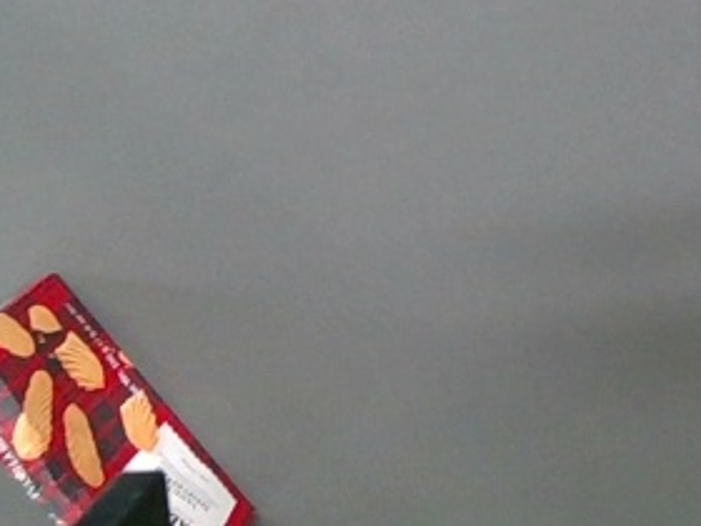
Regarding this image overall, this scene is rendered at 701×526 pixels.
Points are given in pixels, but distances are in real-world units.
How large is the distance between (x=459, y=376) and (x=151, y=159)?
24.5 cm

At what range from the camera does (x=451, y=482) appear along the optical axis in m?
0.69

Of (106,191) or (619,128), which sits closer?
(619,128)

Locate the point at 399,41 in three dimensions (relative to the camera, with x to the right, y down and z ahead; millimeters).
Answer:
(30, -137, 596)

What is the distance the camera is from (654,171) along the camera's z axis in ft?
1.96

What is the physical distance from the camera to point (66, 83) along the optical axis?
63.5 cm

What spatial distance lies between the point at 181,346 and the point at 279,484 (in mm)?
117

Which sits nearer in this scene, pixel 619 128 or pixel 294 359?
pixel 619 128

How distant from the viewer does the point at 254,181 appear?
25.10 inches

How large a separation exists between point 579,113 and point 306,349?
239 millimetres

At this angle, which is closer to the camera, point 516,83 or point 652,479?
point 516,83

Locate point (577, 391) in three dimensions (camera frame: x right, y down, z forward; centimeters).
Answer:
(15.3, 8.7, 65.2)

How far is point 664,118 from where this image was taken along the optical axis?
0.59 metres

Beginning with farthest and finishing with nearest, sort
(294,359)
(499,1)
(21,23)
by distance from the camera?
(294,359), (21,23), (499,1)

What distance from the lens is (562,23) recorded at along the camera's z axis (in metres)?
0.58

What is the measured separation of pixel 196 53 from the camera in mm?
617

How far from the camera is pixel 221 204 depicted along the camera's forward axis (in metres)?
0.65

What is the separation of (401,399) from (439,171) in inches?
6.29

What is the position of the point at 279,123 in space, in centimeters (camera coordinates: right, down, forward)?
(-4.3, -8.8, 62.3)

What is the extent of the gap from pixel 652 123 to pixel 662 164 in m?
0.03

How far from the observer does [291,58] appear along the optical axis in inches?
24.00

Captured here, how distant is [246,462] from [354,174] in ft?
0.71

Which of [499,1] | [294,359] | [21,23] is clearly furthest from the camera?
[294,359]
